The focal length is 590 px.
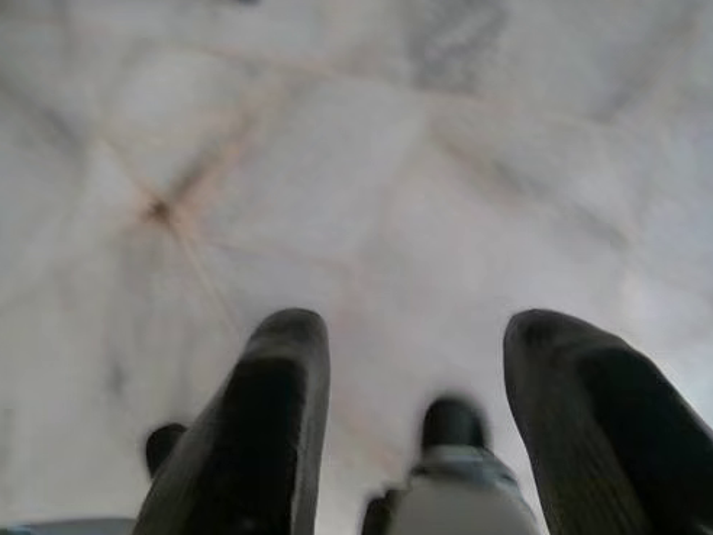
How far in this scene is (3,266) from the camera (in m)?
0.804

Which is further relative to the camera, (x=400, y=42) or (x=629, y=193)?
(x=400, y=42)

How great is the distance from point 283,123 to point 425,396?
1.216 feet

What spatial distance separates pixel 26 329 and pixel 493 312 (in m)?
0.610

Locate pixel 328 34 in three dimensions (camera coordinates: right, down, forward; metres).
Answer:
(-0.036, -0.293, 0.742)

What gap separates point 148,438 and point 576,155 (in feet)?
1.935

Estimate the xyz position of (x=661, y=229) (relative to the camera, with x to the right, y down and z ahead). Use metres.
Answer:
(0.325, -0.040, 0.637)

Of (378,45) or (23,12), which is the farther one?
(23,12)

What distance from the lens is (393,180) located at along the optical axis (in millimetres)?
692

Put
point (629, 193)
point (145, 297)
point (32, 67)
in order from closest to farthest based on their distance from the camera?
1. point (629, 193)
2. point (145, 297)
3. point (32, 67)

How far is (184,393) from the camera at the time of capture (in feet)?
2.246

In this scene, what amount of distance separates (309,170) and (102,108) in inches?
13.13

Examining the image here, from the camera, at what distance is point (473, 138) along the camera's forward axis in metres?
0.685

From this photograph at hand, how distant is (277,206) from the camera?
0.707 m

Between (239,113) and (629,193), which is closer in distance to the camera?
(629,193)

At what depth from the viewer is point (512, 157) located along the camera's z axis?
0.674 metres

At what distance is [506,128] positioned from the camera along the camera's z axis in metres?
0.681

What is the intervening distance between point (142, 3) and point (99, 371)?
51.8cm

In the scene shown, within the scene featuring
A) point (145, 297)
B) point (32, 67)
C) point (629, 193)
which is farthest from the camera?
point (32, 67)

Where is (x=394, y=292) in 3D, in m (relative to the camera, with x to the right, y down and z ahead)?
(0.043, 0.029, 0.669)

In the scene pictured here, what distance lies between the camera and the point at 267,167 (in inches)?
28.34

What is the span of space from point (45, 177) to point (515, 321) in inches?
33.92

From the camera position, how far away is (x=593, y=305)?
635 millimetres
